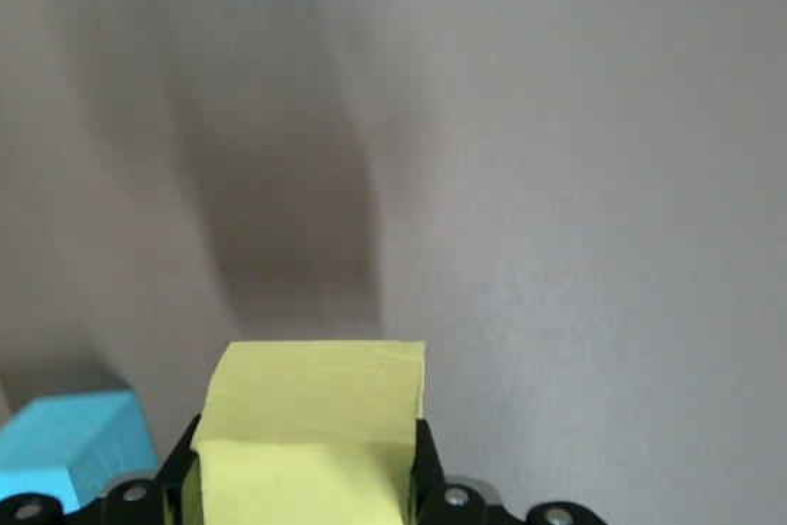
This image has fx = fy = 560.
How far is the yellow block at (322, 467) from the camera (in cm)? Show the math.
Real span ≈ 5.1 cm
Endpoints: (201, 462), (409, 471)
Span in pixels = sqrt((409 - 201)^2 + (471 - 462)^2) = 208 px
Distance = focal length * real span / span in pixels = 560 * 5.1 / 208 = 13.7 cm
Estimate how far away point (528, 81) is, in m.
0.221
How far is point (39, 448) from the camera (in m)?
0.248
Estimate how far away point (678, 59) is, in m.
0.213
